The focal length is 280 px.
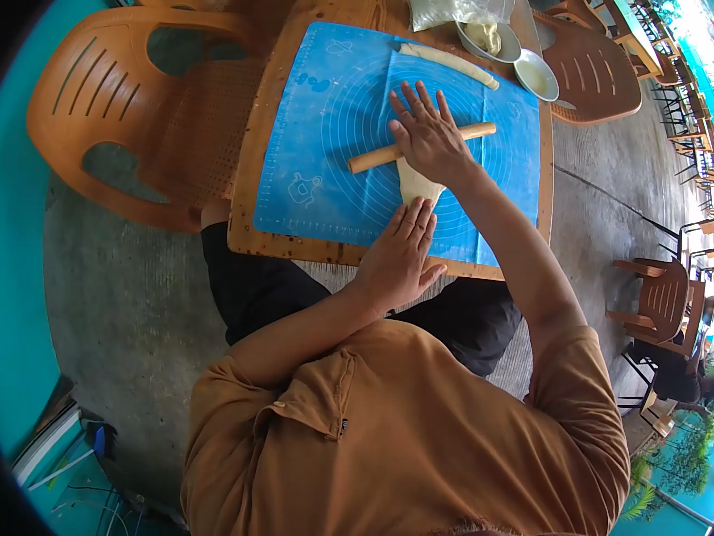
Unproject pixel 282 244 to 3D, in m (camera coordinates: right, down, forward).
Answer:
(-0.109, -0.034, 0.389)

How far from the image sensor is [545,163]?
443 mm

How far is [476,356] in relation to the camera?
1.590 ft

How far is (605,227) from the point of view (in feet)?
3.889

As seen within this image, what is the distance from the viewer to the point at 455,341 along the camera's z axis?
19.97 inches

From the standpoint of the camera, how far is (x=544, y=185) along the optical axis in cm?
44.9

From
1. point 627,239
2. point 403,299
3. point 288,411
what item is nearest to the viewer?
point 288,411

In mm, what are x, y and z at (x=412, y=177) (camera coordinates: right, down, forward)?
(83, -137, 397)

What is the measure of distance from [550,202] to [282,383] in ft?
1.925

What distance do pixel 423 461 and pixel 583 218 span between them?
5.391 ft

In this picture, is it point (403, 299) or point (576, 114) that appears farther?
point (576, 114)

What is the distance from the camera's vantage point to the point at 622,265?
4.127 feet

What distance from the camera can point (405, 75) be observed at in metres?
0.381

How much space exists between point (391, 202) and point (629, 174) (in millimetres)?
2259

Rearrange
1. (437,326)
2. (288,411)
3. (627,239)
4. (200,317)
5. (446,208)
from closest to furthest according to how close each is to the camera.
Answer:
1. (288,411)
2. (446,208)
3. (437,326)
4. (200,317)
5. (627,239)

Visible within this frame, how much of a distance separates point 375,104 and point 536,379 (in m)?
0.451

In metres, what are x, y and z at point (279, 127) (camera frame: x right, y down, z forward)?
(-0.122, -0.211, 0.366)

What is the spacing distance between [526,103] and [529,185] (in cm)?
19.5

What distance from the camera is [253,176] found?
36.8cm

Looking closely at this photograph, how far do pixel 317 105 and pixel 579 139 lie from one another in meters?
1.677

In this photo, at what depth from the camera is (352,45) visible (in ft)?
1.186

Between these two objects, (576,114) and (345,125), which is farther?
(576,114)
